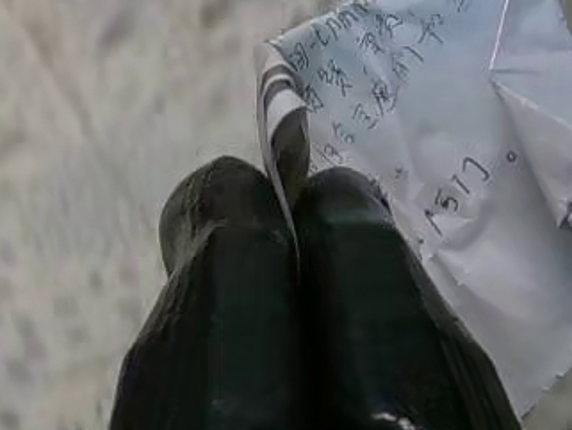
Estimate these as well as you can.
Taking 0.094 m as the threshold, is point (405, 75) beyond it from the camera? yep
